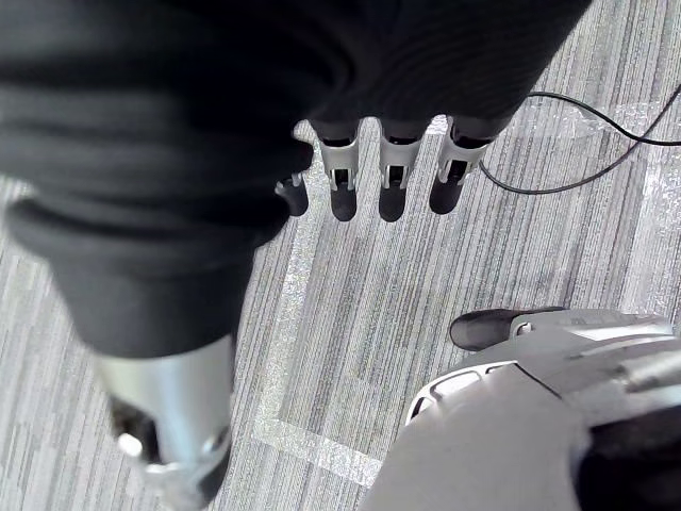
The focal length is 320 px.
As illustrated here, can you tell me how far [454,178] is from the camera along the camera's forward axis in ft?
0.52

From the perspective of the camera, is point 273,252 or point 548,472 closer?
point 548,472

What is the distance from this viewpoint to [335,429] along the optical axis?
597 mm

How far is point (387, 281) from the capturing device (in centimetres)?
59.8

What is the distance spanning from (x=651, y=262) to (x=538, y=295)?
0.17 metres

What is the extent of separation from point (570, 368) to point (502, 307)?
1.424 feet

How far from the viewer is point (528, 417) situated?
0.13 m

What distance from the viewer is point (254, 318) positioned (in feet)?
2.21

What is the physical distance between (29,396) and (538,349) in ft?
4.05

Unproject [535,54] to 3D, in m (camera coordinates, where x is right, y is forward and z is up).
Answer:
(0.045, 0.072, 0.048)

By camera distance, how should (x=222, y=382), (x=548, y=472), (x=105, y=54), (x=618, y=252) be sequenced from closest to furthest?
(x=105, y=54)
(x=222, y=382)
(x=548, y=472)
(x=618, y=252)

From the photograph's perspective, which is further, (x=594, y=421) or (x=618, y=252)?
(x=618, y=252)

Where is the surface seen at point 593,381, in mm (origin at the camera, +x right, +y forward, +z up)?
(108, 133, -48)

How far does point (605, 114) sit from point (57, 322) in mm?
1306

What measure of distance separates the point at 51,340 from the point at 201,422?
1.10m

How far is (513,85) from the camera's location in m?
0.08

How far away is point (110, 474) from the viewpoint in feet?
2.46

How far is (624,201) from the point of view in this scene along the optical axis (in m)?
0.51

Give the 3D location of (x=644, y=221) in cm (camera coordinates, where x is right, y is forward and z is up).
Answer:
(48.6, 49.8, 7.1)

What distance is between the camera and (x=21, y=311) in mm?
932

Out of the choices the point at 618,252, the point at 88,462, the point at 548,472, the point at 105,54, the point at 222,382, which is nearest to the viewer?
the point at 105,54

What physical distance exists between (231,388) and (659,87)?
2.499ft

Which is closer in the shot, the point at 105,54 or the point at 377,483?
the point at 105,54
